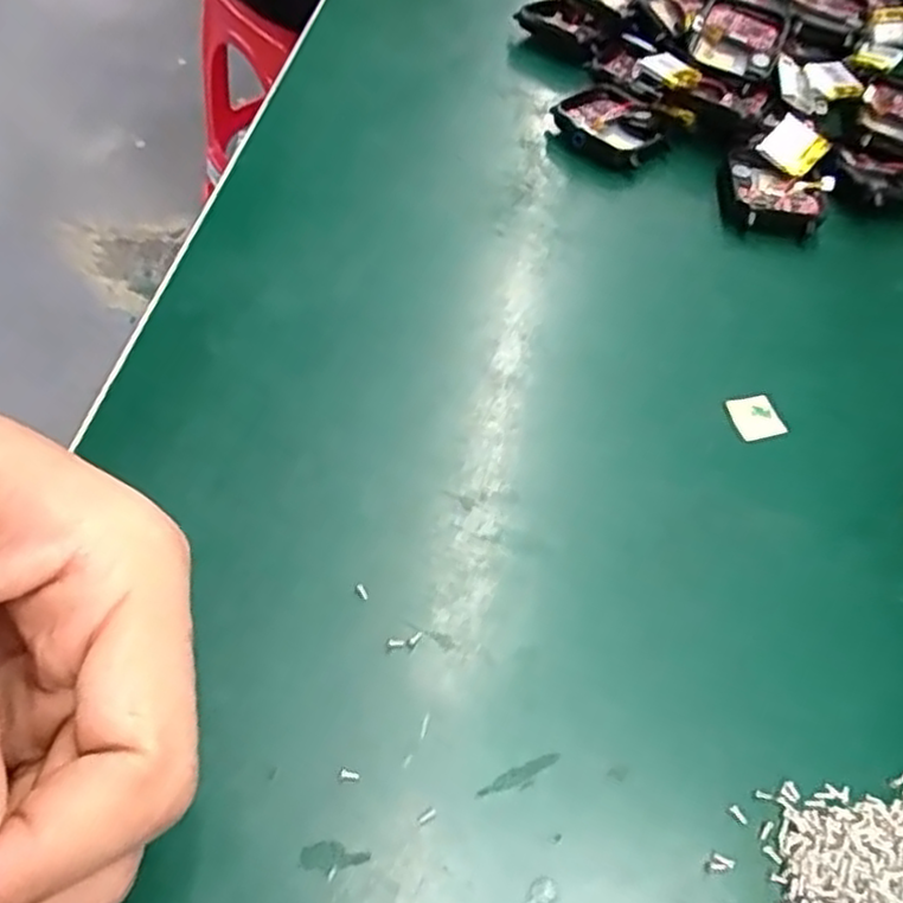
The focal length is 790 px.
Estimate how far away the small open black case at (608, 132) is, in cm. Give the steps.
Opposite edges: (559, 102), (661, 153)
True span ≈ 4.8 cm
Span in the image = sqrt((661 - 559)^2 + (153 - 102)^2) = 114 px
Depth = focal length * true span / span in the image = 790 * 4.8 / 114 = 33.3 cm
